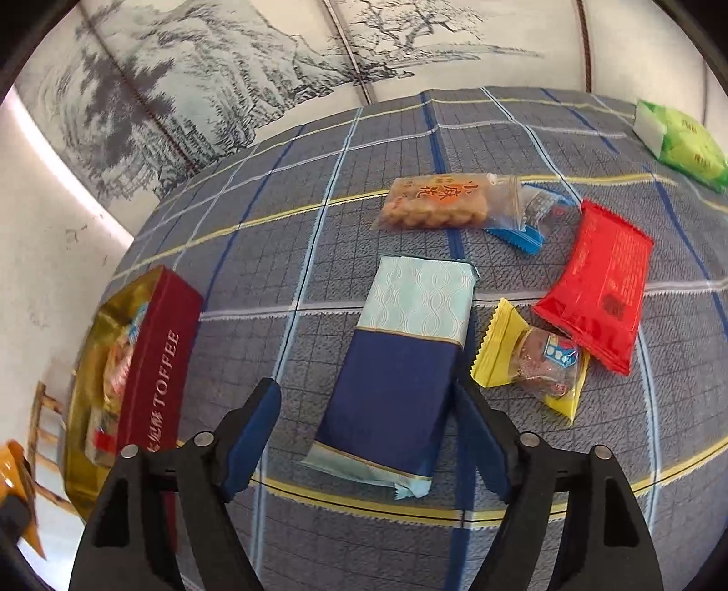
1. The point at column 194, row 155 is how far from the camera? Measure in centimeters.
Close to 55.9 cm.
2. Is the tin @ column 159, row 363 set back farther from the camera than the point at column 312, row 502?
yep
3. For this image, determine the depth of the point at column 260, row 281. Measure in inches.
It's 8.2 in away.
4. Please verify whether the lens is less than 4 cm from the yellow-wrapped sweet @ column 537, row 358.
nope
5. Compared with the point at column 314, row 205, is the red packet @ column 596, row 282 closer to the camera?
yep
